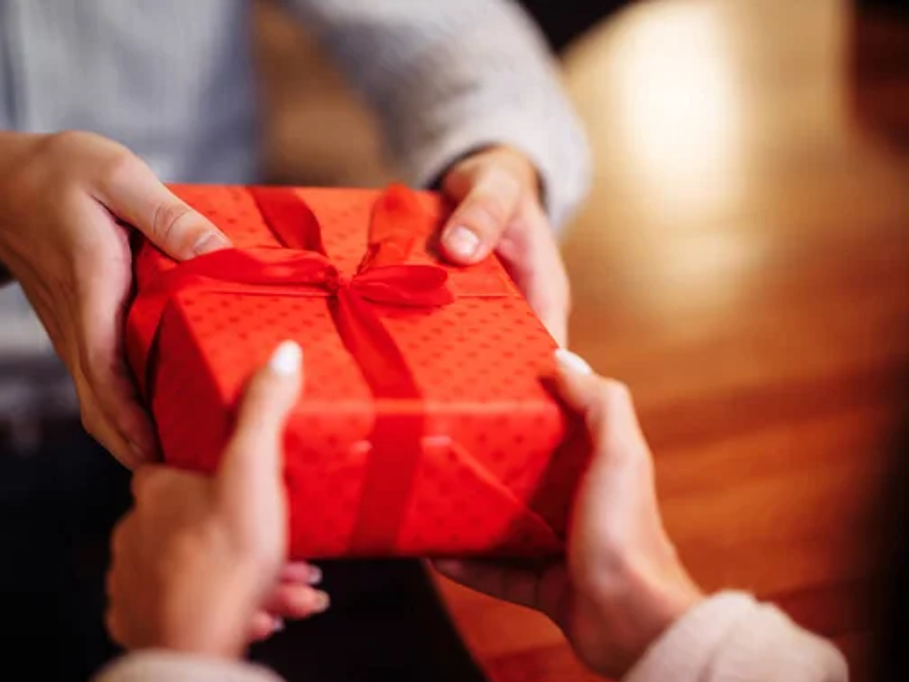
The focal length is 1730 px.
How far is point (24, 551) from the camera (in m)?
0.99
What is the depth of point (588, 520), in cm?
70.4
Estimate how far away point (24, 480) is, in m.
1.02
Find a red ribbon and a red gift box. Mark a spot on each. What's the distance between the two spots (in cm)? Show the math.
Red ribbon: pixel (348, 323), depth ≈ 73.6 cm
Red gift box: pixel (372, 370), depth ≈ 71.1 cm
Difference across the image ≈ 2.2 cm
Depth difference = 73.6 - 71.1 = 2.5 cm
Distance = √(difference across the image² + depth difference²) = √(2.2² + 2.5²) = 3.3 cm
